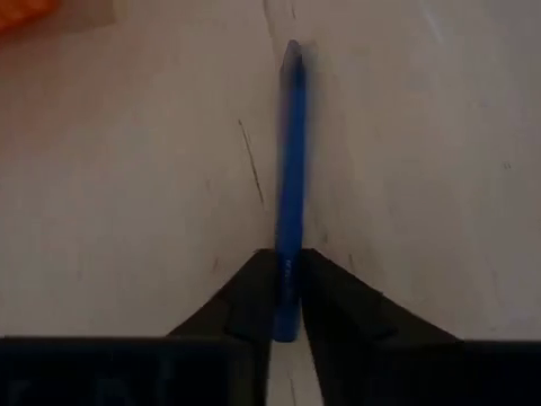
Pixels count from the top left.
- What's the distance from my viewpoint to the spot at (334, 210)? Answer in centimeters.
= 8.4
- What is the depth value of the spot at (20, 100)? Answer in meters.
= 0.088
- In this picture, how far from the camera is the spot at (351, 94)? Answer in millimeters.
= 90
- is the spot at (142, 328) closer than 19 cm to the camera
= Yes
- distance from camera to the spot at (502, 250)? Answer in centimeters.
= 8.6
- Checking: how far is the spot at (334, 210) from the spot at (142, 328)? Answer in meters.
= 0.052
